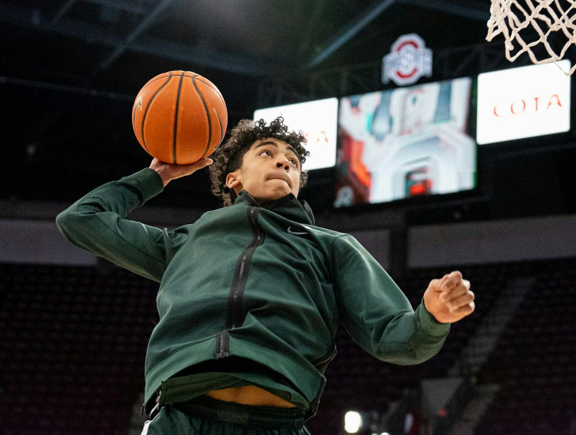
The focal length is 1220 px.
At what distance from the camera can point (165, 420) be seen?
2307 mm

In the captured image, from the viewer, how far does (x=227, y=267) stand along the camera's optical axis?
242 centimetres

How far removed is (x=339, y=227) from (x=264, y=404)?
59.1ft

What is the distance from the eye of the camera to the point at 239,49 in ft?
58.7

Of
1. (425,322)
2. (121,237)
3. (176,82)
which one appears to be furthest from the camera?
(176,82)

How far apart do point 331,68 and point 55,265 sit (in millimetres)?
5617

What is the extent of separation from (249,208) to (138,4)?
14035mm

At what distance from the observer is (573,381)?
1540cm

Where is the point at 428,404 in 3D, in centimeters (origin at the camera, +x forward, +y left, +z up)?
(1601, -184, -245)

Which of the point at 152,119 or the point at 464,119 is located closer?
the point at 152,119

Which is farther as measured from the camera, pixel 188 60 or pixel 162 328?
pixel 188 60

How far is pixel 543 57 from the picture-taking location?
15.9m

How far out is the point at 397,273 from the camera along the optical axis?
63.3 feet

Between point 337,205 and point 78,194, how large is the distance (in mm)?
6916

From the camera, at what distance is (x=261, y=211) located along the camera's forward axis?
8.34 feet

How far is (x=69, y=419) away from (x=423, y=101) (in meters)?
6.32

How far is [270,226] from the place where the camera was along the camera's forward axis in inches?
99.3

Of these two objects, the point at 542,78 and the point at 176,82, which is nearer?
the point at 176,82

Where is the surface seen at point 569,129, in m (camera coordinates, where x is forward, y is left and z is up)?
(14.39, -3.35, 1.05)

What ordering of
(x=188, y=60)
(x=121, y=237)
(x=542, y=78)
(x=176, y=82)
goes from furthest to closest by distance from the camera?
(x=188, y=60) → (x=542, y=78) → (x=176, y=82) → (x=121, y=237)

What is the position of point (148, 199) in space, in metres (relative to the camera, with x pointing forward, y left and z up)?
(2.72, 0.31, 0.04)

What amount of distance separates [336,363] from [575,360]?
3.42 m

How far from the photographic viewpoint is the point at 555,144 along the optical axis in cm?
1492
